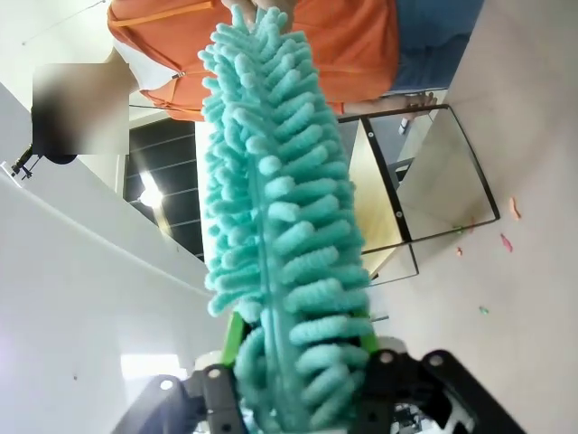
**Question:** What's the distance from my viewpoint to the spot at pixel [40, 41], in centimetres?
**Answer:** 257.1 cm or so.

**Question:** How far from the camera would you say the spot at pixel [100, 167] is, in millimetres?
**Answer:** It's roughly 4965 mm from the lens.

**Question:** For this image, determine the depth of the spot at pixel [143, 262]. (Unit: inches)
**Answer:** About 114.0 in from the camera.

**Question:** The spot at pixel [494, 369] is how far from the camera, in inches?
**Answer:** I'd estimate 17.5 in.

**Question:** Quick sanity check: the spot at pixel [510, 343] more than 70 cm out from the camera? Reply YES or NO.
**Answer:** NO.

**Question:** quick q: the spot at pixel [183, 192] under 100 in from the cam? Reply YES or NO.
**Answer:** NO.

